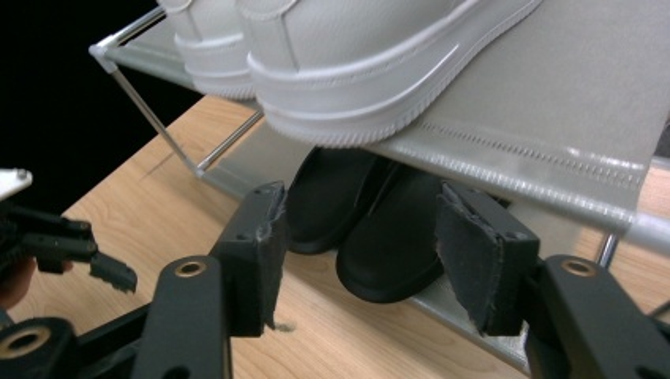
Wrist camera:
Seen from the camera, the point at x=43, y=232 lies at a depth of 0.271 meters.
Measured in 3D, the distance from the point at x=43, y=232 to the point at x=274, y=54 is 0.258 meters.
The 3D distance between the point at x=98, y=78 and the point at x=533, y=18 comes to 0.867 meters.
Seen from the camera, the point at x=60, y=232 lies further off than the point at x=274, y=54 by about 0.130 meters.
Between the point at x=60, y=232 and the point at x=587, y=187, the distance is 0.349 meters.
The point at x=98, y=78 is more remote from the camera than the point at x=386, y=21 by 0.631 meters.
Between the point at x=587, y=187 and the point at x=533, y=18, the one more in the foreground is the point at x=587, y=187.
